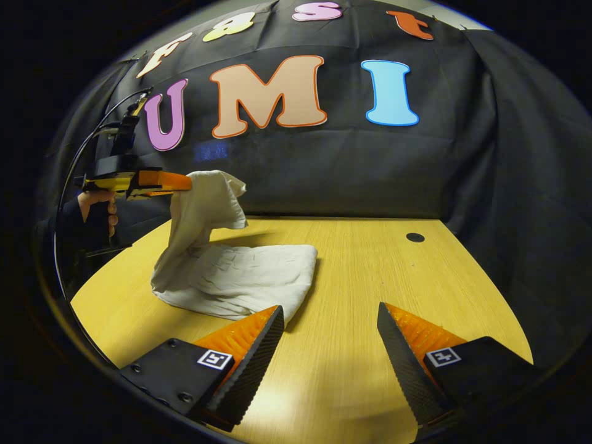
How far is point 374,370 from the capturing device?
0.587 ft

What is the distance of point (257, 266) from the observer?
16.53 inches

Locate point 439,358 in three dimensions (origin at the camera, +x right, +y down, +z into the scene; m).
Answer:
(0.059, 0.069, 0.049)

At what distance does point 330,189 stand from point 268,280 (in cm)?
39.3

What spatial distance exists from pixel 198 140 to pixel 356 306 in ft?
2.468

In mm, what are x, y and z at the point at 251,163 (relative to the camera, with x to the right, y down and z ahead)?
(-156, -221, 632)

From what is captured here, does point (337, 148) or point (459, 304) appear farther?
point (337, 148)

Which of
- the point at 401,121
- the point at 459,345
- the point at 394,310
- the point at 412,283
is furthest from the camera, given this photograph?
the point at 401,121

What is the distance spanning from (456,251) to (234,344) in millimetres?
546

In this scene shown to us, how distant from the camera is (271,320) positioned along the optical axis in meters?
0.120

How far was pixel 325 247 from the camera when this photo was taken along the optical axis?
0.512 m

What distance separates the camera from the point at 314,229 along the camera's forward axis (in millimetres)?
621

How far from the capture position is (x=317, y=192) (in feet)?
2.092

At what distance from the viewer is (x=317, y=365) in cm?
20.6

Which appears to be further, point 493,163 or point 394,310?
point 493,163

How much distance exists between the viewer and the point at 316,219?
68.7 cm

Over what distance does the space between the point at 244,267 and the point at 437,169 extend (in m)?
0.624

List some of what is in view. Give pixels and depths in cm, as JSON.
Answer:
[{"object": "trousers", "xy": [242, 280], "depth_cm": 36.8}]
